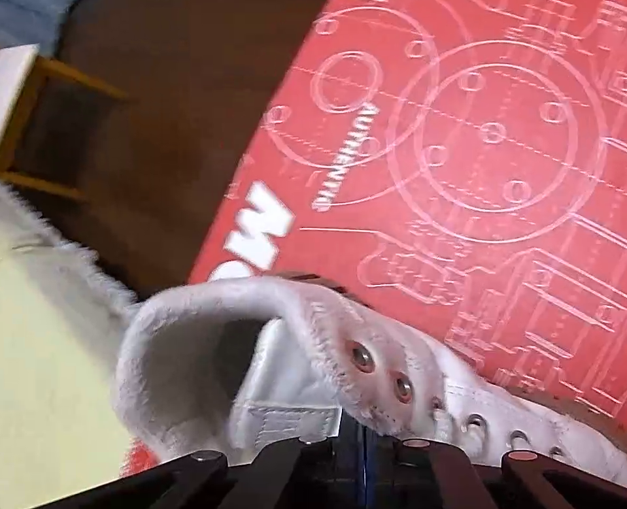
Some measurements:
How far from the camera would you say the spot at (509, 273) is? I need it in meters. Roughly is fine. 0.22
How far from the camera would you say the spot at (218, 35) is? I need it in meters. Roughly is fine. 1.34
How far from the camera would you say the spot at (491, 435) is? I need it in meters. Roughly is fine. 0.14
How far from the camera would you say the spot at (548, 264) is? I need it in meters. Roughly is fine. 0.21
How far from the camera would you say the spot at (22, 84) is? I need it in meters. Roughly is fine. 1.16
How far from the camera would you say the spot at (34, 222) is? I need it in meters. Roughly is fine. 1.34
